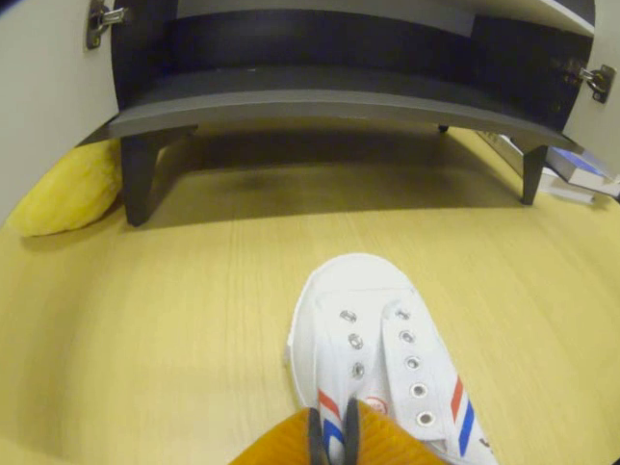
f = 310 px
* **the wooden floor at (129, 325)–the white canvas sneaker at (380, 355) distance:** 0.169m
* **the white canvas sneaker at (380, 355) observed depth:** 0.145m
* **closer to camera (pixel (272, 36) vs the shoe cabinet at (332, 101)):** the shoe cabinet at (332, 101)
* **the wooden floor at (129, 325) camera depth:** 0.181m
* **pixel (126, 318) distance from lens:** 0.186m
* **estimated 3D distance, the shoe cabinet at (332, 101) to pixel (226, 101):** 0.077m
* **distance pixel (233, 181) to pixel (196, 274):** 0.138m
